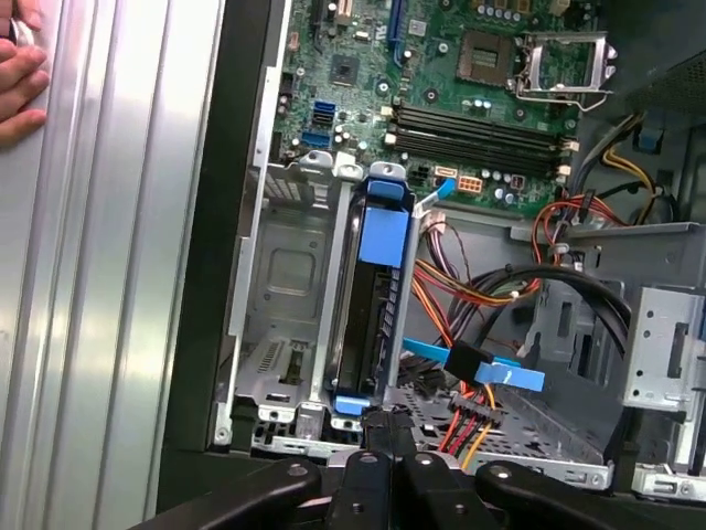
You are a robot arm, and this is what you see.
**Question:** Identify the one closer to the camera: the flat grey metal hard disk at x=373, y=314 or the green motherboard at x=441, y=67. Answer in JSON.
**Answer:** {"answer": "flat grey metal hard disk"}

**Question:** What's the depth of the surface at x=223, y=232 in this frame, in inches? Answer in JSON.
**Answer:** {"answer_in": 7.4}

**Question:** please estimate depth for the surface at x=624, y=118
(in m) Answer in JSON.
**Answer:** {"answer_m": 0.356}

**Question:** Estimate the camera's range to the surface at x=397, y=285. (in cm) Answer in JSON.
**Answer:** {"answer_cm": 21.7}

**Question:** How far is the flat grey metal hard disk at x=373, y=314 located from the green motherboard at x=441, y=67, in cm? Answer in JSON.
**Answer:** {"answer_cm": 23.4}

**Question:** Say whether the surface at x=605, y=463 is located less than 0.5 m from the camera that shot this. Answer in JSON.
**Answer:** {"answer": true}

